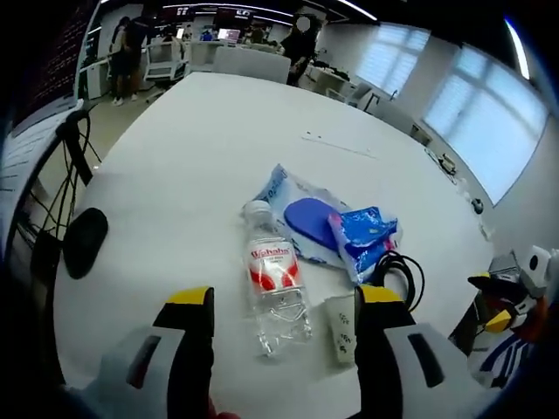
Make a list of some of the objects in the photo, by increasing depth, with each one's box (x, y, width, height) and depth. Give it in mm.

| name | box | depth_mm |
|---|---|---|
| clear plastic water bottle | [244, 201, 67, 155] | 152 |
| white cylindrical object | [325, 293, 31, 71] | 162 |
| black coiled cable | [365, 250, 60, 62] | 253 |
| blue plastic packet | [328, 207, 73, 77] | 254 |
| white blue plastic package | [254, 164, 97, 105] | 288 |
| office chair | [213, 47, 78, 37] | 749 |

